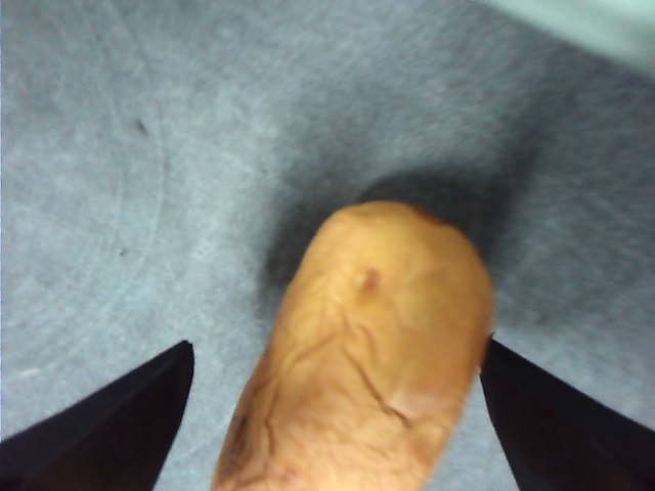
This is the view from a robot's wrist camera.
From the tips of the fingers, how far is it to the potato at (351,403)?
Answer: 2.8 cm
